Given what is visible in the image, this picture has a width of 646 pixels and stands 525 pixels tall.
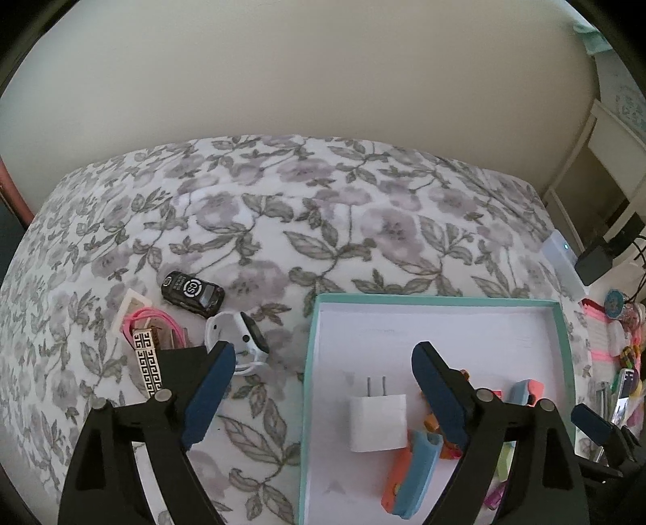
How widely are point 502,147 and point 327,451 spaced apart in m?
0.568

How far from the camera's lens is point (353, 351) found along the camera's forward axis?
0.663ft

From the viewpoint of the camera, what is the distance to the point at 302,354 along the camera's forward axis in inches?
8.02

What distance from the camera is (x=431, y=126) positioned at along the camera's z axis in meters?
0.355

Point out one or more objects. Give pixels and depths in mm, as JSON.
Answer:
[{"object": "floral bed", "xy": [283, 210], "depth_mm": 272}]

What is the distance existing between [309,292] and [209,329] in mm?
98

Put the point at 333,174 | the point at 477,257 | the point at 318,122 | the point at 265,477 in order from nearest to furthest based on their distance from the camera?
the point at 265,477
the point at 477,257
the point at 333,174
the point at 318,122

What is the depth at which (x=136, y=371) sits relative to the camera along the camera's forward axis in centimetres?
18.3

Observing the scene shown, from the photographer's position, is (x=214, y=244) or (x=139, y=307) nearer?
(x=139, y=307)

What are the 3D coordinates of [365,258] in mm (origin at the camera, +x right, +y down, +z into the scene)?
(45, -20, 251)

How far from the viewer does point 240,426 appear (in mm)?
170

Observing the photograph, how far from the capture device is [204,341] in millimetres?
204

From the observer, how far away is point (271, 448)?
0.532 ft

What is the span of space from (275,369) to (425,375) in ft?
0.445

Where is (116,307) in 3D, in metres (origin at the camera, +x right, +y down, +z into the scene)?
(-0.238, 0.035, 0.214)

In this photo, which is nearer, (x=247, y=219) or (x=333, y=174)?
(x=247, y=219)

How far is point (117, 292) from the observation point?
223 mm

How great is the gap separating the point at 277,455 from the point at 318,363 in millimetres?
87
